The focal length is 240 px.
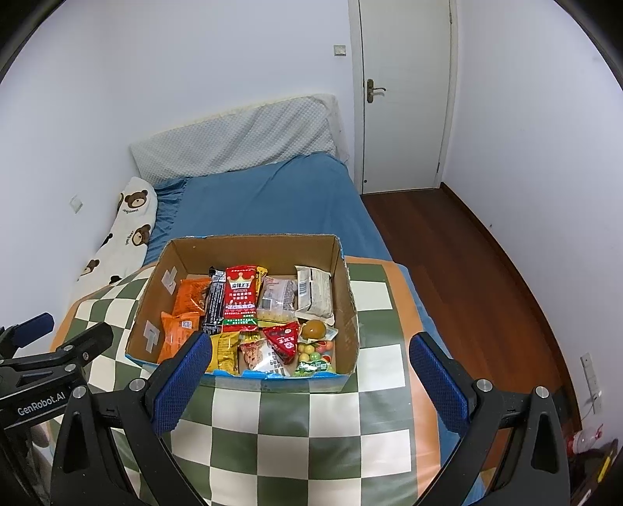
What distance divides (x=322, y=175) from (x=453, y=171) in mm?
1337

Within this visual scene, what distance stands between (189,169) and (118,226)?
67.2 centimetres

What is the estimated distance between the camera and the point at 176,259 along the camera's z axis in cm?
44.5

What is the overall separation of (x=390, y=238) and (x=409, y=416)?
1.473 metres

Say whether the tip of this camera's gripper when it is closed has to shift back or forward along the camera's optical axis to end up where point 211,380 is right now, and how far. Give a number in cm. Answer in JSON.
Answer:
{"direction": "forward", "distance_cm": 16.9}

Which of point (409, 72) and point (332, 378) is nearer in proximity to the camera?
point (332, 378)

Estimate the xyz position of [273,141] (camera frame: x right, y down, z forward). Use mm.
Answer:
(-243, -844, 1498)

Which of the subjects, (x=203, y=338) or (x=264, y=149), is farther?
(x=264, y=149)

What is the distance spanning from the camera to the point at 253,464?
0.884ft

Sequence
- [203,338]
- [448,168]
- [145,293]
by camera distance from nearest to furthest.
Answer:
[203,338]
[145,293]
[448,168]

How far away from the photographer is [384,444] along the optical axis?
28.1 cm

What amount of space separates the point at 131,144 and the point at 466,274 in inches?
101.89

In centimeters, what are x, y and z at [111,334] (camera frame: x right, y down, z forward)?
(-13.9, 5.0, 12.1)

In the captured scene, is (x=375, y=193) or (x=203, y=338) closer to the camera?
(x=203, y=338)

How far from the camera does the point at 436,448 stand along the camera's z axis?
25.9 cm

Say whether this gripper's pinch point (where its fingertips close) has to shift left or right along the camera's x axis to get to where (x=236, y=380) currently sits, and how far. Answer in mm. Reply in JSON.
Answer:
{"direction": "left", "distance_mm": 97}

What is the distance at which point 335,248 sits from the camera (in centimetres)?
43.4

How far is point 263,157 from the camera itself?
5.102ft

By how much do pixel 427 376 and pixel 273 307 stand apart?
1.091ft

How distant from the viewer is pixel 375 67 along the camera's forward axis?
1.223m

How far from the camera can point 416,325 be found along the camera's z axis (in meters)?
0.394

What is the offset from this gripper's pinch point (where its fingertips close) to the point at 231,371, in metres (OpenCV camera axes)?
(-0.120, 0.128, 0.200)

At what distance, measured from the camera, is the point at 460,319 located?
1.188 metres

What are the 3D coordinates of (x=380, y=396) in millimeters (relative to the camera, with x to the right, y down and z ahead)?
(115, 212, 331)

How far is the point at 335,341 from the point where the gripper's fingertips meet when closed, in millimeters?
284

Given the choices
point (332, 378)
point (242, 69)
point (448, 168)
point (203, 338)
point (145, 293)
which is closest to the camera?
point (203, 338)

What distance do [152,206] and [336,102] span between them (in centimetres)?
140.9
